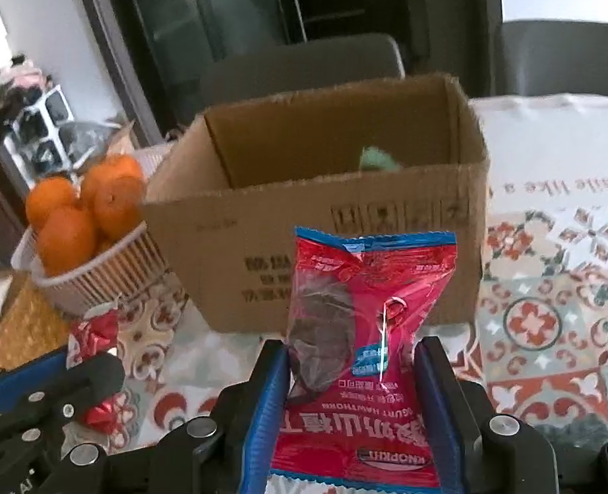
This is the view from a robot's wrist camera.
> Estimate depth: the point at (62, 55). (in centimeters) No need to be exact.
The depth is 145 centimeters.
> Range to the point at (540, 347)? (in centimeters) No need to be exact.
Around 27 centimeters.
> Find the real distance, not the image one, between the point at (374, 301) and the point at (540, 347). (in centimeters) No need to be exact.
Estimated: 24 centimeters.
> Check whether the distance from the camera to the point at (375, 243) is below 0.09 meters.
Nope
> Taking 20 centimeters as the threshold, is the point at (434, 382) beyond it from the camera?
Nope
